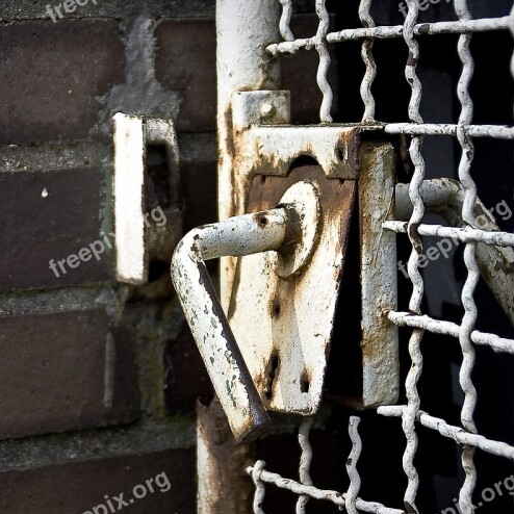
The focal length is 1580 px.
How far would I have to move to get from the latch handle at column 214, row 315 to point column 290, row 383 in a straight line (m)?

0.079 m

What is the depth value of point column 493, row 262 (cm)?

85.7 cm

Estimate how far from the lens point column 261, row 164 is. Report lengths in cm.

92.9 cm

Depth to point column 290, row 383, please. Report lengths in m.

0.904 m

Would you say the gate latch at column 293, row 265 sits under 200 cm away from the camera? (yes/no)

yes

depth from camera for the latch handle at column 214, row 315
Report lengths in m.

0.854 m

